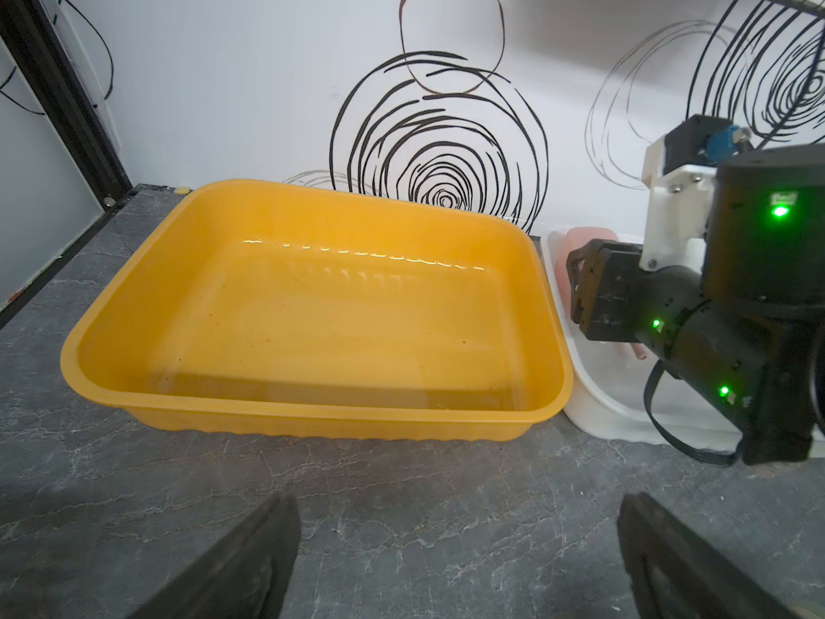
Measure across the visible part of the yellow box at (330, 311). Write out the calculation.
Real size ≈ 35.2 cm
Edges: (97, 299), (558, 323)
Size in the image = √((558 - 97)² + (323 - 299)²) = 462 px
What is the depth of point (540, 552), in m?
0.258
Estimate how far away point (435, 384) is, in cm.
32.9
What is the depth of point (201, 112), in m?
0.426
